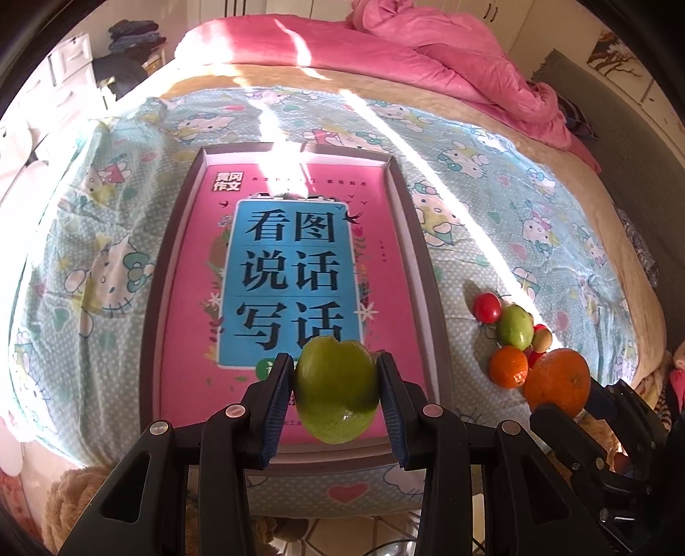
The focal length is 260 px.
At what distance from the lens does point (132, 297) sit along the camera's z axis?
0.595 feet

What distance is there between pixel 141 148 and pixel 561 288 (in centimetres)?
64.2

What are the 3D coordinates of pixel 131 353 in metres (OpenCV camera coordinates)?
(-0.167, 0.049, 0.162)

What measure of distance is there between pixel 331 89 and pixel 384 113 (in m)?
0.12

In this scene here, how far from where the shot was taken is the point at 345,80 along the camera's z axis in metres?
0.46

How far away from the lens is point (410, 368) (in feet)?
0.67

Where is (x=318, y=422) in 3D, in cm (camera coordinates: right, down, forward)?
(-0.8, 5.4, 10.0)

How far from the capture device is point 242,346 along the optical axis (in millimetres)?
188

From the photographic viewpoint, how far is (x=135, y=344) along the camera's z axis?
0.545ft

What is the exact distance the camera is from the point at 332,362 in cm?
10.1

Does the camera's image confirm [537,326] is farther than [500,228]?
No

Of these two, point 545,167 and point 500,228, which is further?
point 545,167

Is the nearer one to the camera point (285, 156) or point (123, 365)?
point (123, 365)

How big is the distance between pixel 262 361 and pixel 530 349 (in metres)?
0.27

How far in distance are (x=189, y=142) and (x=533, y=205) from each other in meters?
0.57

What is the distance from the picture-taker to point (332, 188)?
0.27m

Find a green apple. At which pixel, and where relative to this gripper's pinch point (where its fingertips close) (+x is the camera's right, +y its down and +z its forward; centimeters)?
[336, 391], offset (0.0, 0.3, -3.4)

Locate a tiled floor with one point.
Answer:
[342,534]

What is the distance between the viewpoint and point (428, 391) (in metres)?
0.19

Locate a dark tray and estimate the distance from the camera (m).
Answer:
(413,239), 0.237 m
